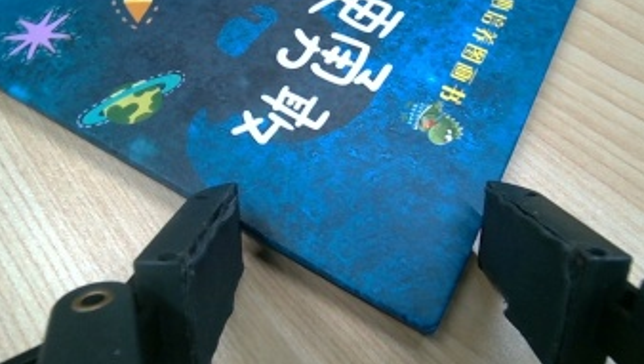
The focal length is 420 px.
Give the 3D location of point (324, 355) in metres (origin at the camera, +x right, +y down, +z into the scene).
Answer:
(0.001, 0.040, 0.096)

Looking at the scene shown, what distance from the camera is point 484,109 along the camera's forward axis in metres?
0.112

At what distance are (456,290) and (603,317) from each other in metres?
0.032

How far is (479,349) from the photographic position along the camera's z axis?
9.7 centimetres

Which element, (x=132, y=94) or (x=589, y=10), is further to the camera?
(x=589, y=10)

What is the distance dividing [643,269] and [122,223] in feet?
0.451

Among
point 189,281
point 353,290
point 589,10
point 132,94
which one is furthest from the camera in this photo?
point 589,10

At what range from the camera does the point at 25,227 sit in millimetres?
111

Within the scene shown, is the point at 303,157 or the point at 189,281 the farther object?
the point at 303,157

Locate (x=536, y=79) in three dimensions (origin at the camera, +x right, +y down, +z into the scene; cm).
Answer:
(6.3, -3.0, 12.1)

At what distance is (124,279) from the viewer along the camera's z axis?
4.11 inches

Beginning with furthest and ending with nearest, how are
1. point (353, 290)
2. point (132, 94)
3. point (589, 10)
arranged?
point (589, 10)
point (132, 94)
point (353, 290)

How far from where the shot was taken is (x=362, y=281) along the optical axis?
0.295ft

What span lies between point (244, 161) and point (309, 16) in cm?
5.9

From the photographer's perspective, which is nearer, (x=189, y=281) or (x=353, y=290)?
(x=189, y=281)

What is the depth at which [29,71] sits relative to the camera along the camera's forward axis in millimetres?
119

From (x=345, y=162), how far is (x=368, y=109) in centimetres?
1.8

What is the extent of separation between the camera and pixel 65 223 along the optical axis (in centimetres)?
11.2

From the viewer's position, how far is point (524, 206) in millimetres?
76

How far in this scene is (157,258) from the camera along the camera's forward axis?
0.205 ft

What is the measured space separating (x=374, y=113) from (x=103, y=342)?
0.081 m

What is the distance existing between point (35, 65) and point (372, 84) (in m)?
0.098

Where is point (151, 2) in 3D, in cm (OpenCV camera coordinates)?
(-5.7, -5.9, 13.7)
